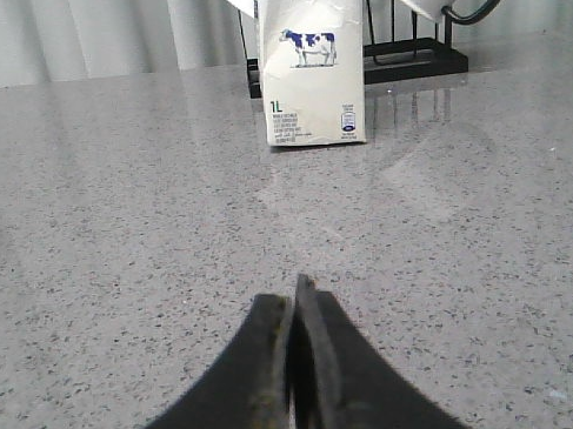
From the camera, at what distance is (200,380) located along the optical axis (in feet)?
0.263

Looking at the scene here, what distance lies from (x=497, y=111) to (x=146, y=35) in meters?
0.458

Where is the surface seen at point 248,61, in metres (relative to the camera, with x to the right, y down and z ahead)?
(-0.043, -0.175, 0.662)

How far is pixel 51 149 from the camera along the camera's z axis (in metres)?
0.490

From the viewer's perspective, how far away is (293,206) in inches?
13.67

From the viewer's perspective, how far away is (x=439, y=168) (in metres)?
0.376

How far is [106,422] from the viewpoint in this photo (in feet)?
0.679

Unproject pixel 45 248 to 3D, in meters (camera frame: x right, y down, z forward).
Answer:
(-0.136, 0.019, 0.330)

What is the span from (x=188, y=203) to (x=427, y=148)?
173 millimetres

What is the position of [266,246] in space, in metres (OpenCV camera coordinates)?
(-0.011, 0.017, 0.306)

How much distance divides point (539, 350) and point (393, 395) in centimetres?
16.6

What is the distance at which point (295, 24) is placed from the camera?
389 millimetres

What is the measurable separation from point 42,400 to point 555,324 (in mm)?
198

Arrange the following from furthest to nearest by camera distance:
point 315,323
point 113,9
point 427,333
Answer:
1. point 113,9
2. point 427,333
3. point 315,323

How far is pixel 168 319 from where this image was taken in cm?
25.8

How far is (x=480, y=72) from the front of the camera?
22.93 inches

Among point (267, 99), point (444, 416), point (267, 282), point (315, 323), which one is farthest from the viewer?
point (267, 99)

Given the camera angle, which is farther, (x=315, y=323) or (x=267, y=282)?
(x=267, y=282)

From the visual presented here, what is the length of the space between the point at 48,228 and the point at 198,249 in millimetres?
105

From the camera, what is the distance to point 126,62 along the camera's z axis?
0.736 metres

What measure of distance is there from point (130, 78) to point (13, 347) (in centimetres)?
52.5

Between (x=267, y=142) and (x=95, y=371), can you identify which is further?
(x=267, y=142)

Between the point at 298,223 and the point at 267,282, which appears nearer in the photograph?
the point at 267,282
